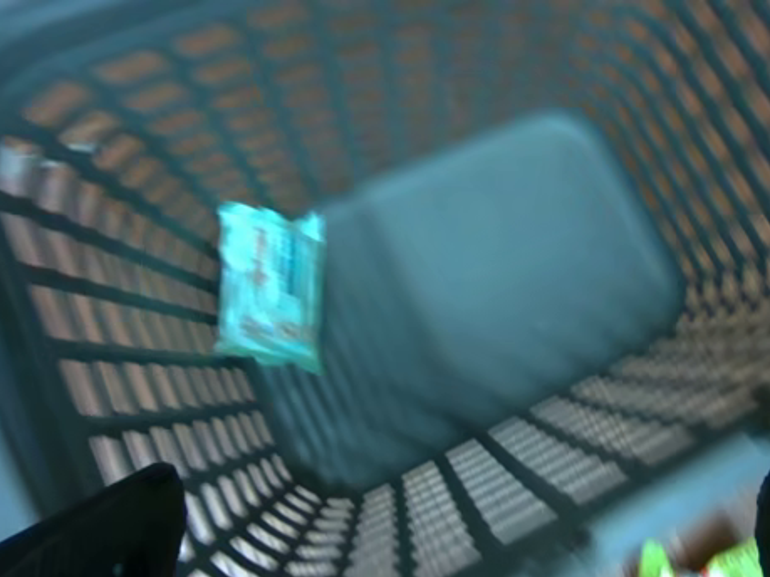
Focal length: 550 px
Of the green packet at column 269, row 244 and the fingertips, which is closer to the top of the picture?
the green packet at column 269, row 244

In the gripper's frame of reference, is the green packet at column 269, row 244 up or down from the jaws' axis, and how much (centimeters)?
6.8 centimeters down

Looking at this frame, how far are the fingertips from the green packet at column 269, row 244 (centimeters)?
35.6 centimeters

